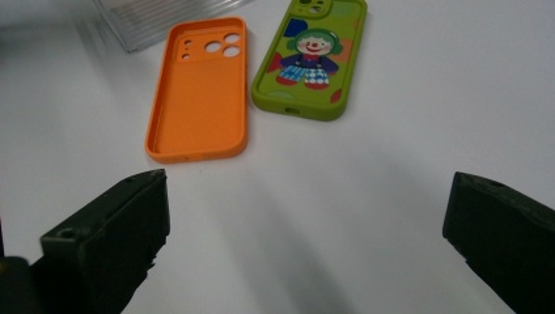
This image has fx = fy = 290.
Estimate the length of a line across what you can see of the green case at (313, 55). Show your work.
Real span ≈ 7.4 cm
Edges: (271, 46), (353, 64)
Span in pixels = √((353 − 271)² + (64 − 46)²) = 84 px
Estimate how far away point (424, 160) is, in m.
0.191
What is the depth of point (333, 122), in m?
0.215
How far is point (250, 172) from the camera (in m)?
0.200
